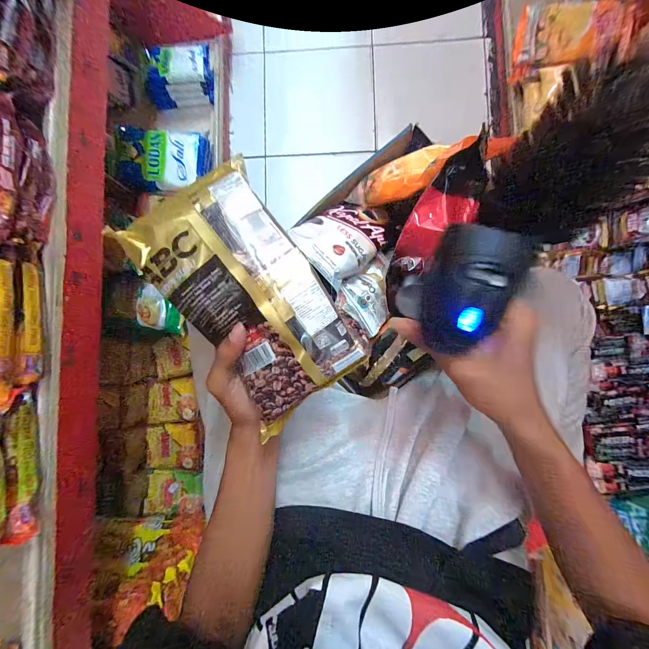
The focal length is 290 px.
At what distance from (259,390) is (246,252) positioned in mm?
115

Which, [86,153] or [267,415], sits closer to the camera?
[267,415]

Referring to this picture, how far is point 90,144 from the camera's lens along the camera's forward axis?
0.341 metres

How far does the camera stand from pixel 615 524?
24.5cm

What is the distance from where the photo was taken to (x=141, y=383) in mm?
625

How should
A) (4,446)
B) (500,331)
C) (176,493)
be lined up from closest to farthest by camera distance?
(500,331)
(4,446)
(176,493)

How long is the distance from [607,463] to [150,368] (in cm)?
92.9

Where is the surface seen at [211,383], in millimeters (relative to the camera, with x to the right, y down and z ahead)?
(-95, 49, 245)

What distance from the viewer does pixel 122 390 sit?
58.7cm

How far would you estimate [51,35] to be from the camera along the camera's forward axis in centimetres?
28.9

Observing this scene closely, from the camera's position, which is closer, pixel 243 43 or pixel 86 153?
pixel 86 153

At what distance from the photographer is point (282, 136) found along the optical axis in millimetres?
793

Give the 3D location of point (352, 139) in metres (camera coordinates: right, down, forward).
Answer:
(0.074, -0.496, 0.780)

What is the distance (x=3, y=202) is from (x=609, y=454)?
0.905 metres

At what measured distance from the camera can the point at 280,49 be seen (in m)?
0.794

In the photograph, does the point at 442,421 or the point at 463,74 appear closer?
the point at 442,421

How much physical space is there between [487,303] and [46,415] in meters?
0.410

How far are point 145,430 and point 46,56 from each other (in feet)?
2.025

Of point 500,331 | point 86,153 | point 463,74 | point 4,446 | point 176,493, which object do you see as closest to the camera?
point 500,331

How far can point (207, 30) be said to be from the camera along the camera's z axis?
0.764 meters

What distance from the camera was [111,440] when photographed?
0.573 metres

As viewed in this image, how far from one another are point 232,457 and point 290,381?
11.3 centimetres

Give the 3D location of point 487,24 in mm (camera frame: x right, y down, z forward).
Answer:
(433, -798, 773)
